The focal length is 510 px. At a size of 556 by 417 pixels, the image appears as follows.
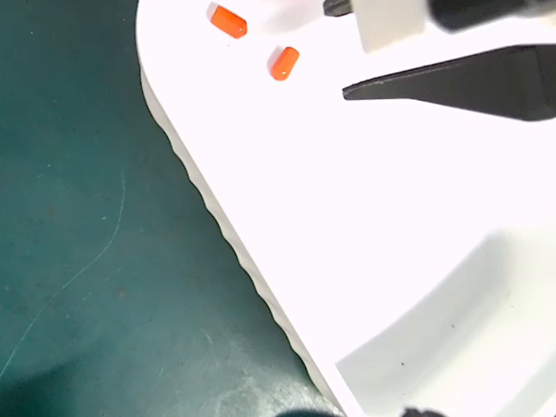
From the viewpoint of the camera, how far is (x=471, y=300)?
12.19 inches

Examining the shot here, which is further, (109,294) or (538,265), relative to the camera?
(538,265)

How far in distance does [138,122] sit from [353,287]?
0.138 meters

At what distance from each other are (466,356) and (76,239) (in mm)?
206

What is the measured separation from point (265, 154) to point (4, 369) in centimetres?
15.7

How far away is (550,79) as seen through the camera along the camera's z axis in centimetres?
18.9

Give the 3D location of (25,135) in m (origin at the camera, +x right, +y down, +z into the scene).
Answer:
(-0.120, -0.032, 0.226)

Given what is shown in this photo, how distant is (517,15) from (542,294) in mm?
205

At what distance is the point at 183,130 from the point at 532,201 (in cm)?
19.8

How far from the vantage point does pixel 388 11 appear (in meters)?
0.137

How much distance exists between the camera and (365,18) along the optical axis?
0.473 feet

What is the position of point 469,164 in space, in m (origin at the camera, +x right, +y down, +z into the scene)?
(0.104, -0.026, 0.312)

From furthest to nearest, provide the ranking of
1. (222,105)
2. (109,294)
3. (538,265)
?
(538,265)
(222,105)
(109,294)

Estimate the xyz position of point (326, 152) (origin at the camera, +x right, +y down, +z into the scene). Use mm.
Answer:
(24, -30, 285)

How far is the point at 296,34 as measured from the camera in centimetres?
28.2

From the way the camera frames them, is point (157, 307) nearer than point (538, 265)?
Yes

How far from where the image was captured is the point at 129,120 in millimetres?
247

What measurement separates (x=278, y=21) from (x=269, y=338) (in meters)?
0.157

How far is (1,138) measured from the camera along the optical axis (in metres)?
0.221

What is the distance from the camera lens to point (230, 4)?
0.267 metres

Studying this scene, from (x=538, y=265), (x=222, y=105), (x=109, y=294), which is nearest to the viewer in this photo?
(x=109, y=294)

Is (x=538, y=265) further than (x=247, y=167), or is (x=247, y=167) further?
(x=538, y=265)

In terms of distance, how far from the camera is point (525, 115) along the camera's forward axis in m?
0.197
